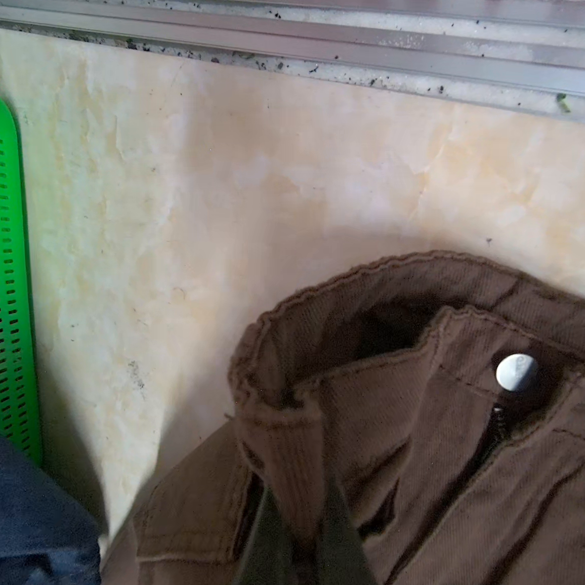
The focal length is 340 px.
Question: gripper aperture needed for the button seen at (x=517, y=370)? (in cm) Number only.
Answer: 1.5

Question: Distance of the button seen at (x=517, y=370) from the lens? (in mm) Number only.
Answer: 149

